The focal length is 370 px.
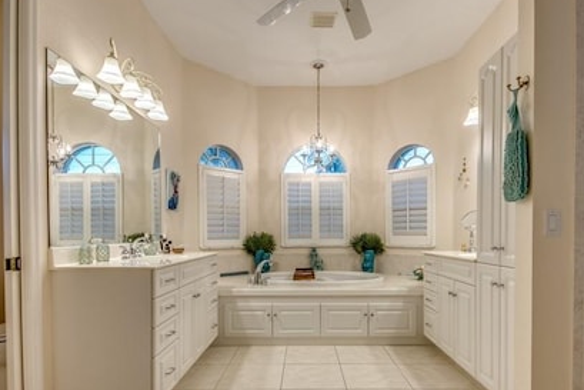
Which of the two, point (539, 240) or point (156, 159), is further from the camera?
point (156, 159)

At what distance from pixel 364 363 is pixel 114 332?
193 centimetres

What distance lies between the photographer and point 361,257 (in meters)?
4.53

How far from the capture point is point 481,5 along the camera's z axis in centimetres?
317

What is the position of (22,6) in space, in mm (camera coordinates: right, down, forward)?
(-1346, -926, 2041)

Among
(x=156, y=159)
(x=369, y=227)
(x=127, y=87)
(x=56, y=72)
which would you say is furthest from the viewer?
(x=369, y=227)

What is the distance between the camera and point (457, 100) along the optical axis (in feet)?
12.9

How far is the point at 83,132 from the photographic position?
242 centimetres

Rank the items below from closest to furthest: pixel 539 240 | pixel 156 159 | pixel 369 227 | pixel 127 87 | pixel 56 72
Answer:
pixel 539 240
pixel 56 72
pixel 127 87
pixel 156 159
pixel 369 227

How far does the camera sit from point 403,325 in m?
3.37

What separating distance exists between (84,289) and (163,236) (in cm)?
144

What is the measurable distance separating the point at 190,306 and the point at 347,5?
2190mm

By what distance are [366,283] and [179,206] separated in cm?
215

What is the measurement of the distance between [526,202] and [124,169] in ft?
8.67

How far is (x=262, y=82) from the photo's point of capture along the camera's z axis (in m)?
4.72

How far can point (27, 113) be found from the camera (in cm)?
198

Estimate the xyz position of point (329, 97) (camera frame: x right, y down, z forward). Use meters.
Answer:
(0.49, -1.21, 4.83)

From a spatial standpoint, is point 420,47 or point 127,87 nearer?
point 127,87

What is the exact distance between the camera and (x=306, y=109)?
480 centimetres

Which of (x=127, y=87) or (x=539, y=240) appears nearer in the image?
(x=539, y=240)

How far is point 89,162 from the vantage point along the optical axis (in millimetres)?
2456

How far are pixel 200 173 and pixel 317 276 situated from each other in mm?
1826

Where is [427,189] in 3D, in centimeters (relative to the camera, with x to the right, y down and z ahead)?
(159, -5, 424)
